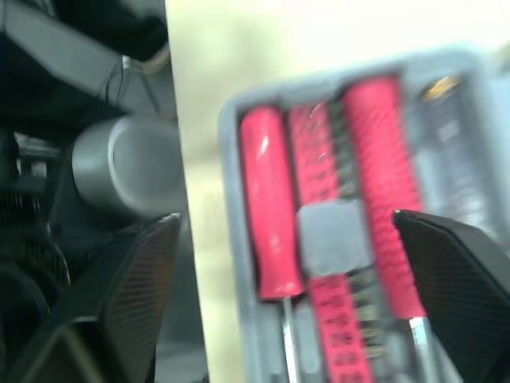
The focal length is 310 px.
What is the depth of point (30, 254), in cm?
20.4
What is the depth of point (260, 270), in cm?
14.4
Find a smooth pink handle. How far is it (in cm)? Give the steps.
Location: (268, 181)
Opposite edges: (259, 107), (281, 298)
Span in the image = √((281 − 259)² + (298 − 107)²) = 192 px
Real span ≈ 9.0 cm
Distance = focal length × real span ÷ span in the image = 310 × 9.0 ÷ 192 = 14.5 cm
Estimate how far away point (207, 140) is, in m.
0.177
